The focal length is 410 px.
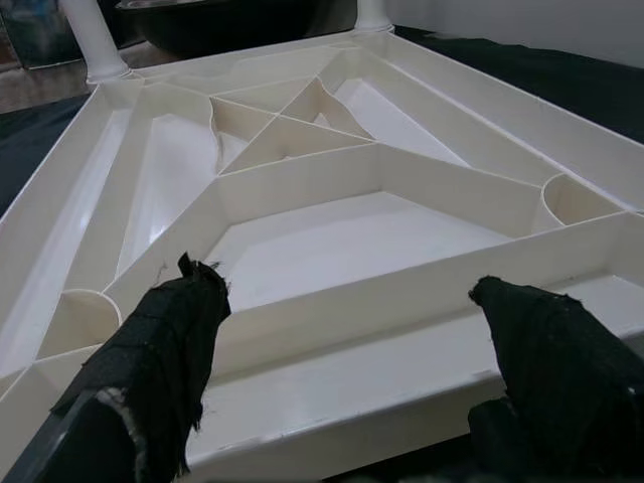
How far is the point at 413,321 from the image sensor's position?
15.5cm

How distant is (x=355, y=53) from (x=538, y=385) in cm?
41.5

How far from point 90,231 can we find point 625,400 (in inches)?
8.89

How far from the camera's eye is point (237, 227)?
23.0 centimetres

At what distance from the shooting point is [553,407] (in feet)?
0.229

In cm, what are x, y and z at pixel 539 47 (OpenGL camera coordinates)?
(24.9, 22.2, -46.6)

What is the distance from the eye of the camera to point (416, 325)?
154 millimetres

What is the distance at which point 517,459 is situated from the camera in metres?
0.078

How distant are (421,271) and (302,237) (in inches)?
3.43

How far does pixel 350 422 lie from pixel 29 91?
0.917 metres

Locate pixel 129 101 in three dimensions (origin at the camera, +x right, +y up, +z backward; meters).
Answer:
(-0.193, 0.139, -0.405)

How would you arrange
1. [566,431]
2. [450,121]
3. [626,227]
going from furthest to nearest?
[450,121] → [626,227] → [566,431]

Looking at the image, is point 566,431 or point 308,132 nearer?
point 566,431

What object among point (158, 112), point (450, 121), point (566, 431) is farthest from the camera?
point (158, 112)

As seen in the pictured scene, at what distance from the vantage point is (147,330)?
0.067 m

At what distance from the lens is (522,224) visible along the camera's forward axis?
7.18 inches

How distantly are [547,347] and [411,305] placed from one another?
78mm

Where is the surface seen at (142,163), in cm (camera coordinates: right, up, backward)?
(-13.8, 5.9, -31.2)

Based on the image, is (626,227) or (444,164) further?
(444,164)

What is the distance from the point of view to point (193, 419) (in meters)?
0.080

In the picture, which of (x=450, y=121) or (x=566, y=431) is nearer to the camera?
(x=566, y=431)

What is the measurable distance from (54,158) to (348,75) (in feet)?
0.944

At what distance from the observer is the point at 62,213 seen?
236 mm
